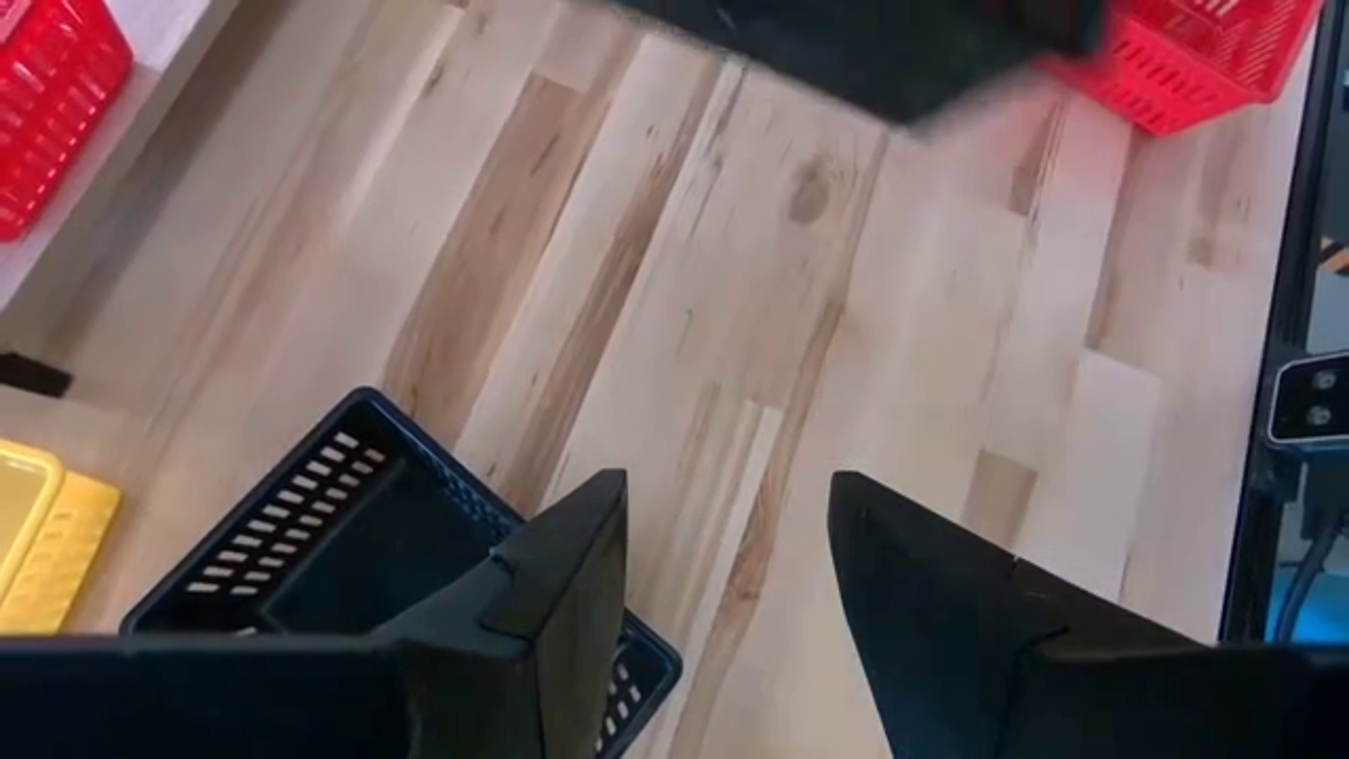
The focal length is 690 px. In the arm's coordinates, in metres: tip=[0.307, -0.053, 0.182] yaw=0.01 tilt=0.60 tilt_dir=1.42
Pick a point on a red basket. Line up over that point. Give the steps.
Red basket: pixel (64, 43)
Where the gripper would land: (655, 539)
Offset right in the image ≈ -0.215 m
Offset up in the image ≈ 0.165 m
Image right, in the arm's axes = (cos(yaw), sin(yaw)) = (cos(0.01), sin(0.01)) = (1.000, 0.010)
Image up, in the arm's axes = (-sin(yaw), cos(yaw)) = (-0.010, 1.000)
Move = offset right × image right + offset up × image up = -0.215 × (1.000, 0.010) + 0.165 × (-0.010, 1.000) = (-0.217, 0.163) m
New position = tip + move = (0.307, -0.053) + (-0.217, 0.163) = (0.090, 0.110) m
Distance to move = √((-0.217)² + 0.163²) = 0.271 m
Lined up already (within 0.02 m)? 0.271 ≥ 0.02, so no
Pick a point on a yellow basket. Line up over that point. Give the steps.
Yellow basket: pixel (57, 504)
Where the gripper would land: (655, 539)
Offset right in the image ≈ -0.213 m
Offset up in the image ≈ 0.009 m
Image right, in the arm's axes = (cos(yaw), sin(yaw)) = (cos(0.01), sin(0.01)) = (1.000, 0.010)
Image up, in the arm's axes = (-sin(yaw), cos(yaw)) = (-0.010, 1.000)
Move = offset right × image right + offset up × image up = -0.213 × (1.000, 0.010) + 0.009 × (-0.010, 1.000) = (-0.213, 0.007) m
New position = tip + move = (0.307, -0.053) + (-0.213, 0.007) = (0.094, -0.046) m
Distance to move = √((-0.213)² + 0.007²) = 0.213 m
Lined up already (within 0.02 m)? 0.213 ≥ 0.02, so no
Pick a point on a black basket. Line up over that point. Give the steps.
Black basket: pixel (367, 502)
Where the gripper would land: (655, 539)
Offset right in the image ≈ -0.124 m
Offset up in the image ≈ 0.014 m
Image right, in the arm's axes = (cos(yaw), sin(yaw)) = (cos(0.01), sin(0.01)) = (1.000, 0.010)
Image up, in the arm's axes = (-sin(yaw), cos(yaw)) = (-0.010, 1.000)
Move = offset right × image right + offset up × image up = -0.124 × (1.000, 0.010) + 0.014 × (-0.010, 1.000) = (-0.124, 0.013) m
New position = tip + move = (0.307, -0.053) + (-0.124, 0.013) = (0.183, -0.040) m
Distance to move = √((-0.124)² + 0.013²) = 0.125 m
Lined up already (within 0.02 m)? 0.125 ≥ 0.02, so no
